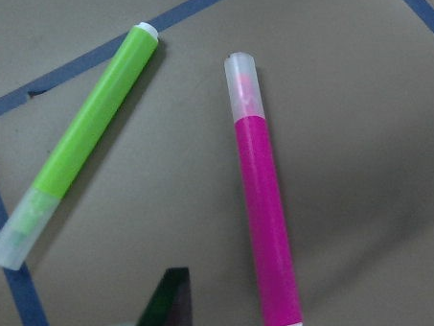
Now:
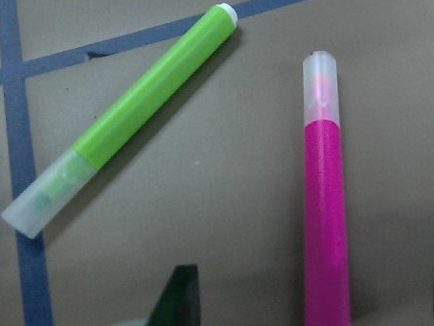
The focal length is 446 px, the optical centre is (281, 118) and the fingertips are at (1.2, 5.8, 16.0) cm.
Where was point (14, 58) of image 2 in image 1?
out of view
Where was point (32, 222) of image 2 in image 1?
[13, 257]
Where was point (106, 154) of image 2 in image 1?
[65, 184]
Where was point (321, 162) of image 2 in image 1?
[252, 157]
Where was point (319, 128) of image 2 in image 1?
[246, 125]
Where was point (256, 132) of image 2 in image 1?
[194, 136]
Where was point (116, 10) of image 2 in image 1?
[45, 44]
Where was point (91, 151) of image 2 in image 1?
[50, 184]
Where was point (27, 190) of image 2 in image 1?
[2, 231]
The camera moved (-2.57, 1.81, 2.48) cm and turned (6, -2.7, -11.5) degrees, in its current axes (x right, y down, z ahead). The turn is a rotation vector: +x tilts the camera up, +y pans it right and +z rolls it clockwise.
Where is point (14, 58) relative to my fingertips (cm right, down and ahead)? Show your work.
Match in image 1: out of view, so can't triangulate
Depth by eye ≈ 22.1 cm
Right of the camera = (x - centre x) × depth / focal length = (14 - 281) × 22.1 / 446 = -13.2 cm
Down from the camera = (y - centre y) × depth / focal length = (58 - 118) × 22.1 / 446 = -3.0 cm
From the fingertips = (right, down, depth) - fingertips = (-13.2, -3.0, 22.1) - (1.2, 5.8, 16.0) = (-14.4, -8.8, 6.1) cm
Would closing now pinch that exact spot? no
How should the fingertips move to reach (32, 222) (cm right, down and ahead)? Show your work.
Match in image 1: (13, 257)
Lens distortion: small
Corrected for the turn = (13, 257) rotated by (-6, 2.7, 11.5) degrees = (6, 250)
Parallax in y = 250 - 222 = 28 px
Pixels from centre = 250 - 118 = 132 px
Depth = (focal length × move down - pixels from centre × move ahead) / parallax = (446 × 1.81 - 132 × 2.48) / 28 = (807.26 - 327.36) / 28 = 479.9 / 28 = 17.1 cm
Right of the camera = (x - centre x) × depth / focal length = (32 - 281) × 17.1 / 446 = -9.5 cm
Down from the camera = (y - centre y) × depth / focal length = (222 - 118) × 17.1 / 446 = 4.0 cm
From the fingertips = (right, down, depth) - fingertips = (-9.5, 4.0, 17.1) - (1.2, 5.8, 16.0) = (-10.7, -1.8, 1.1) cm
Would closing now pinch that exact spot? no
